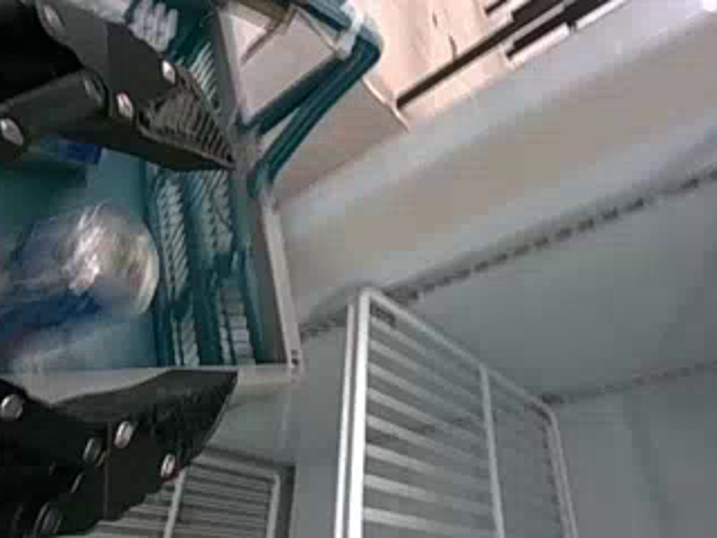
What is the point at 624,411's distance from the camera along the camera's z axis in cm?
49.7

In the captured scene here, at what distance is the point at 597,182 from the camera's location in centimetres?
25.2

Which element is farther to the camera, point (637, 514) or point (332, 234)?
point (637, 514)

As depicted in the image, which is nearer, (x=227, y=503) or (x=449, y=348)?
(x=449, y=348)

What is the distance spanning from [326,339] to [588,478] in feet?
1.064

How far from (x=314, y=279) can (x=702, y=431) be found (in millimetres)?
406

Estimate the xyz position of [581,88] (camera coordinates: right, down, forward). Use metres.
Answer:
(0.101, -0.082, 0.212)

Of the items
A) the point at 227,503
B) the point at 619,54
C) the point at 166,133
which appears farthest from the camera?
the point at 227,503

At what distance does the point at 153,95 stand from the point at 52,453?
0.298ft

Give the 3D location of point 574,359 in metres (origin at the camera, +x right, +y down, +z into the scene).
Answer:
(0.200, 0.084, 0.435)

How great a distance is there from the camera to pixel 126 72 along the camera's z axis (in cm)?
12.5

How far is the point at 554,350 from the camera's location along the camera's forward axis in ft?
1.381

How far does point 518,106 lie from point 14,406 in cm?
22.0

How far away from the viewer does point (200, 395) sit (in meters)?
0.154

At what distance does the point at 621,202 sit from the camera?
0.857 feet

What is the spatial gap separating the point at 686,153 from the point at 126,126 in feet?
0.815

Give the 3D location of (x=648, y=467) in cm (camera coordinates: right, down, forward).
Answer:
(28.9, 19.9, 46.2)

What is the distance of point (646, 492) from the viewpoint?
45.4 cm

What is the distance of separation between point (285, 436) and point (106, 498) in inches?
22.67

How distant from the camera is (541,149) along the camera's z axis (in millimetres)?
238

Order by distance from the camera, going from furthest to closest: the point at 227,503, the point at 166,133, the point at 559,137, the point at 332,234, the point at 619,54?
1. the point at 227,503
2. the point at 332,234
3. the point at 559,137
4. the point at 619,54
5. the point at 166,133

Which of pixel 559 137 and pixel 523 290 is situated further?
pixel 523 290

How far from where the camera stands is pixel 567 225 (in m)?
0.279
